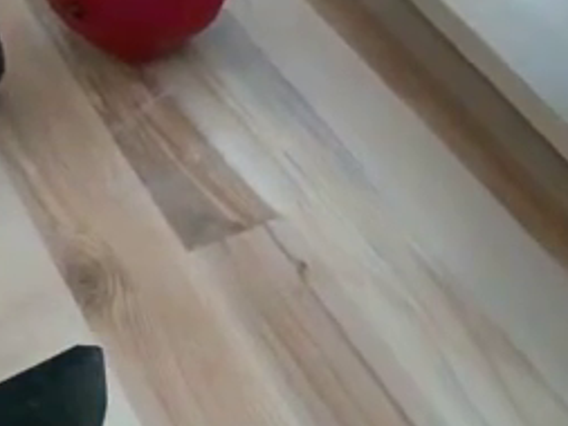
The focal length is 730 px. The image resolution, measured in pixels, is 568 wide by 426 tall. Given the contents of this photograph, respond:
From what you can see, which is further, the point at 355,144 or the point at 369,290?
the point at 355,144

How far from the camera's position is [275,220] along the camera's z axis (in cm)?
28.0

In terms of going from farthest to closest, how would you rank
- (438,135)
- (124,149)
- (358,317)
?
(438,135) > (124,149) > (358,317)

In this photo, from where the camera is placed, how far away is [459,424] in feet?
0.770

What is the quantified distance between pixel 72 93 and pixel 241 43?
0.278ft

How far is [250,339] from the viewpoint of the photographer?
0.800 ft

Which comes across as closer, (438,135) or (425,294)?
(425,294)

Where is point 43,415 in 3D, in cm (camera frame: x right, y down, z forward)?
(-2.8, 2.4, 8.5)

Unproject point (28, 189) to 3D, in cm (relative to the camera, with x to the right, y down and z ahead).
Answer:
(-9.4, -0.8, 27.0)

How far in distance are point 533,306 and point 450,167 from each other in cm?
7.4

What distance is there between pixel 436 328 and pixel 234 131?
0.387ft

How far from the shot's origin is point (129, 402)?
8.72 inches

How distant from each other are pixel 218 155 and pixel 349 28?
118 mm

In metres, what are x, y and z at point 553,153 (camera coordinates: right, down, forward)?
(0.124, -0.027, 0.334)

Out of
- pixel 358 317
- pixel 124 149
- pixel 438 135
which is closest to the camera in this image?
pixel 358 317

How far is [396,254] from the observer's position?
279mm

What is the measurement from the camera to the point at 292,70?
34.2 cm

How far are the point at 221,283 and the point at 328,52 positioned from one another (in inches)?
5.85

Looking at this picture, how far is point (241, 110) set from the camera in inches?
12.53

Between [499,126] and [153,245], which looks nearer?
[153,245]

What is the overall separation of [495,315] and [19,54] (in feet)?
0.737

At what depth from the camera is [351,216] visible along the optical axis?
288 mm

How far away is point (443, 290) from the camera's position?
10.65 inches
